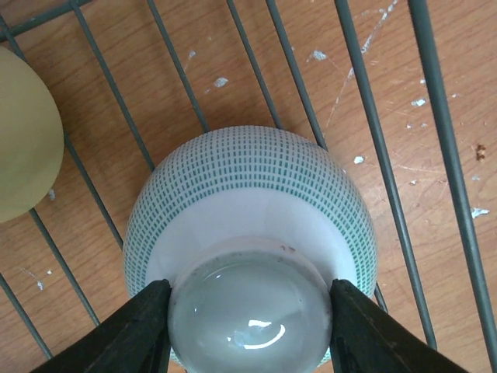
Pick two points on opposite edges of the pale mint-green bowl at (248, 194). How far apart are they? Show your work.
Actual size: about 8.3 cm
Opposite edges: (132, 210), (367, 211)
Apparent size = sqrt((367 - 132)^2 + (211 - 210)^2) = 235 px
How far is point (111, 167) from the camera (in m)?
0.153
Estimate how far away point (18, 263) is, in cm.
16.4
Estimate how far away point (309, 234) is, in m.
0.092
